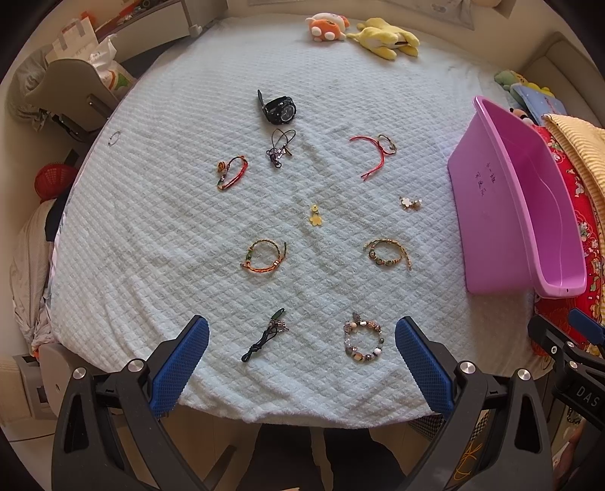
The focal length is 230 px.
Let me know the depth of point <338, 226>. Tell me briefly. Close to 376 mm.
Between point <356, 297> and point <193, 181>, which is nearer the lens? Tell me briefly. Point <356, 297>, it seems.
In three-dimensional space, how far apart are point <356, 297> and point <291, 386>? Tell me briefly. Best guess: 168 mm.
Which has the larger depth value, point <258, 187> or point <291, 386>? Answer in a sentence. The more distant is point <258, 187>.
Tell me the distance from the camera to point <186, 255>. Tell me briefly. Looks like 358 mm.
